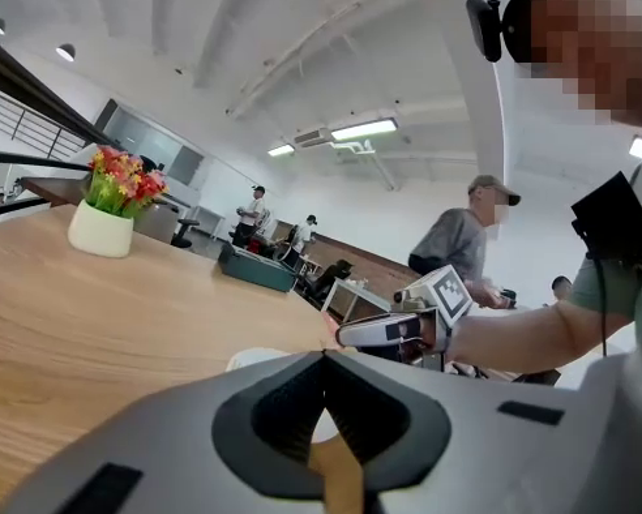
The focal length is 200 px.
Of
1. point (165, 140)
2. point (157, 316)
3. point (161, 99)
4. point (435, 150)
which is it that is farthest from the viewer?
point (165, 140)

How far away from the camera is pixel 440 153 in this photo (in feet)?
8.69

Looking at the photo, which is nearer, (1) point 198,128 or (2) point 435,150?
(2) point 435,150

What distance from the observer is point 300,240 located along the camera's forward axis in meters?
4.10

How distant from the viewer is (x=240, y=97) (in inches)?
139.93

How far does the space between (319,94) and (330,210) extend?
8.315 feet

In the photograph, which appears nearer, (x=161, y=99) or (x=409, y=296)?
(x=409, y=296)

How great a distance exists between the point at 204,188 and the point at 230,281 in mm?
5768

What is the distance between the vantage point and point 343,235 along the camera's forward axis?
4209 millimetres

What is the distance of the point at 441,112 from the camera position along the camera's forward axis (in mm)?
2018

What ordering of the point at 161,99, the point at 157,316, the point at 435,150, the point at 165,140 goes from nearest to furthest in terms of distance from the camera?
1. the point at 157,316
2. the point at 435,150
3. the point at 161,99
4. the point at 165,140

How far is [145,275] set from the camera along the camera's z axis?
0.28m

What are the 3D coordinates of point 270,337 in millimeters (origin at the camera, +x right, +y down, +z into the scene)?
(-92, 148, 343)

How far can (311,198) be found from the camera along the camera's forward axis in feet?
17.49

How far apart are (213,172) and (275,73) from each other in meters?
3.48

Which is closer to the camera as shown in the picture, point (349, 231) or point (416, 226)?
point (416, 226)

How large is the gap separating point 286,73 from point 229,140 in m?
3.13

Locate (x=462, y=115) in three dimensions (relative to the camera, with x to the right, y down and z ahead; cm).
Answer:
(182.7, -180.5, 186.8)

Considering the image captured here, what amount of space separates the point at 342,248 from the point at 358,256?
0.45m

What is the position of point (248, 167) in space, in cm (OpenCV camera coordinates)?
(-218.6, -270.2, 542.1)

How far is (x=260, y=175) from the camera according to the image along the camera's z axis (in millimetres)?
5656

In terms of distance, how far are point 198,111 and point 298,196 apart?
3.84 meters

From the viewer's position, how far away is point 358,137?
2.81 meters
